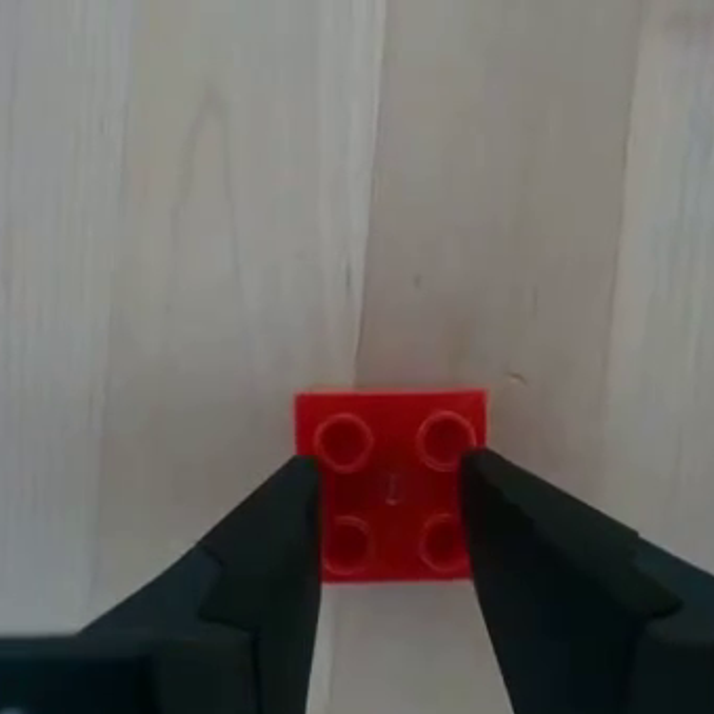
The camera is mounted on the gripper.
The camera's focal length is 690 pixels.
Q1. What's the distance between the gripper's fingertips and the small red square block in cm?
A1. 0.4 centimeters in a straight line.

